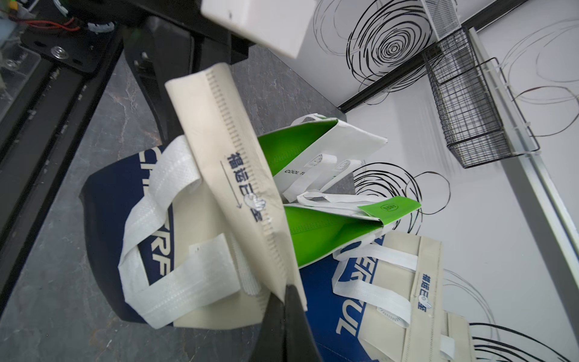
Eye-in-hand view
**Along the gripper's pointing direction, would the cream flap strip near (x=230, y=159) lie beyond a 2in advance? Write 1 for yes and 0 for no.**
0

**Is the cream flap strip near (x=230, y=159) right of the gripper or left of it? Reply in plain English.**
With the gripper as reference, the cream flap strip near (x=230, y=159) sits to the left.

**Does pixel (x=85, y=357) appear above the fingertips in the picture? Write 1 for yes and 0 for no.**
0.

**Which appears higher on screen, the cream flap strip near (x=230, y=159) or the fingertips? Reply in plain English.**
In the image, the cream flap strip near (x=230, y=159) appears higher than the fingertips.

